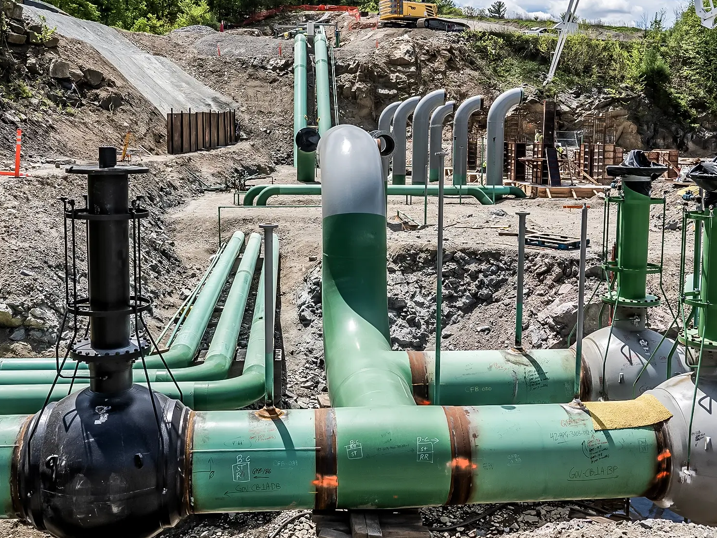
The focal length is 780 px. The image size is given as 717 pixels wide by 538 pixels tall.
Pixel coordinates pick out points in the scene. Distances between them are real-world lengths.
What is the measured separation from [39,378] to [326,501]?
4318 mm

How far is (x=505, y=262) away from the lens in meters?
13.5

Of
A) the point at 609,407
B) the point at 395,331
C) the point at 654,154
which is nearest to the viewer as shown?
the point at 609,407

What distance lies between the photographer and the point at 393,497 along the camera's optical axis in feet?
18.0

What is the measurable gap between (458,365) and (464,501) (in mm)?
2508

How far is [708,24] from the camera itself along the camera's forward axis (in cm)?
2925

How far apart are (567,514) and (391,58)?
32.1 meters

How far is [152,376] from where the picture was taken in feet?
28.2

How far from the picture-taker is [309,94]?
33.7m

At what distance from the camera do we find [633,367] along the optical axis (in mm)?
8003

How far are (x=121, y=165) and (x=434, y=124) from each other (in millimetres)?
19316

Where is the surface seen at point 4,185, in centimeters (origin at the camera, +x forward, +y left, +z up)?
(1346, 604, 143)

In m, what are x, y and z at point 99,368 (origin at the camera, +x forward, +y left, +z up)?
(5.02, 1.64, -0.63)

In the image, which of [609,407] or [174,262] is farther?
[174,262]

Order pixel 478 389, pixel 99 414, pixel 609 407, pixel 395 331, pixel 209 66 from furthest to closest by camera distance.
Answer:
pixel 209 66, pixel 395 331, pixel 478 389, pixel 609 407, pixel 99 414

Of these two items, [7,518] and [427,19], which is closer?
[7,518]

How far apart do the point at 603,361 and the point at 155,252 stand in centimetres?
918

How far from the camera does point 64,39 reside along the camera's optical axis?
1045 inches

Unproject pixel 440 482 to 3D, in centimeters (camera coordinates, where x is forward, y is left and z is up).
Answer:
(547, -57, -148)

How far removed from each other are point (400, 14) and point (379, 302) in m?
35.0

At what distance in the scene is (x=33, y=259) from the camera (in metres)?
11.8

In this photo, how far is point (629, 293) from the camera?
8116 millimetres

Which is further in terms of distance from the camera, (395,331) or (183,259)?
(183,259)
